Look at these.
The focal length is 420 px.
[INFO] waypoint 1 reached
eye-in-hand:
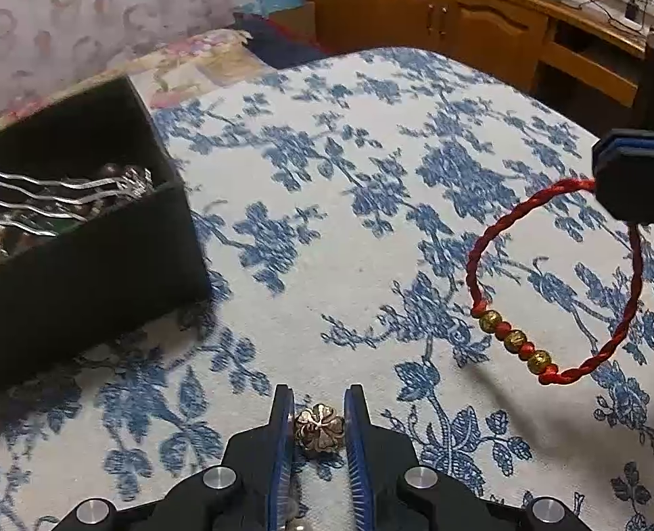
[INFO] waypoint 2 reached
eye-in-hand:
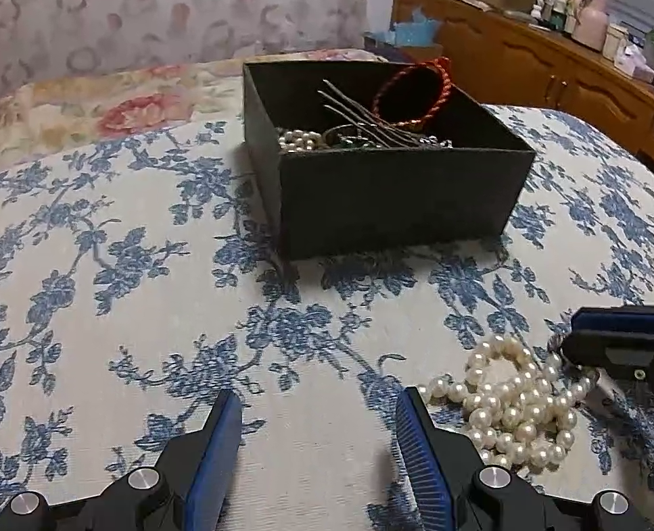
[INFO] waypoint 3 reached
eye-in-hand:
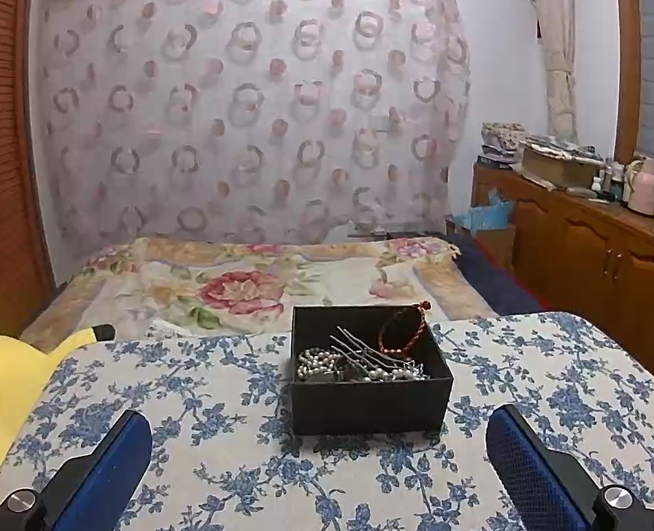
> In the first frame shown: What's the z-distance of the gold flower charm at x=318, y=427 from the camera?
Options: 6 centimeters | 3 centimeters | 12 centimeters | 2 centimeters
12 centimeters
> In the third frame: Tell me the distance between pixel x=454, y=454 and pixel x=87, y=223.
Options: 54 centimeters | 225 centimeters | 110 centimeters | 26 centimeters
225 centimeters
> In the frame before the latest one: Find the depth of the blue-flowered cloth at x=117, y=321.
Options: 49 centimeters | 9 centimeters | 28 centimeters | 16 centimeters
16 centimeters
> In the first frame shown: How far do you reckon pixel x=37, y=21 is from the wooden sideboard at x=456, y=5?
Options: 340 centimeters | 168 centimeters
168 centimeters
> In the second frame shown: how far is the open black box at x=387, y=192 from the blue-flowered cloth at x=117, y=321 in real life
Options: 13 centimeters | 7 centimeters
13 centimeters
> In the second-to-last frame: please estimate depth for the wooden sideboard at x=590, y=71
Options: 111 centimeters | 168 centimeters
111 centimeters
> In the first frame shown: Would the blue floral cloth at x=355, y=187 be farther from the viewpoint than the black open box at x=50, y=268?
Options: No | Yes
Yes
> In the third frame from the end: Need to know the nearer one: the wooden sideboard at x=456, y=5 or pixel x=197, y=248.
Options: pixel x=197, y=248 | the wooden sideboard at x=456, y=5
pixel x=197, y=248
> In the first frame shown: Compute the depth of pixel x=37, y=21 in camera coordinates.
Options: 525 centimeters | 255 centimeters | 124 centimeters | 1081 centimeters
124 centimeters
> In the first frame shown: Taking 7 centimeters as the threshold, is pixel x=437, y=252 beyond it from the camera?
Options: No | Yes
Yes
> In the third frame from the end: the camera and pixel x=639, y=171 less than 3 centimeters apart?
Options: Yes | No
No
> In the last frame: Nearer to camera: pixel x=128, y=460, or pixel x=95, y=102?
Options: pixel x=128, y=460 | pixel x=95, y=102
pixel x=128, y=460
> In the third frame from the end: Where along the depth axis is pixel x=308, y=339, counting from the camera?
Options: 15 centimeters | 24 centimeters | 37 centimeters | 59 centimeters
15 centimeters
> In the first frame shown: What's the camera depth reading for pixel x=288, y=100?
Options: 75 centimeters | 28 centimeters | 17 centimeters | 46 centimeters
28 centimeters
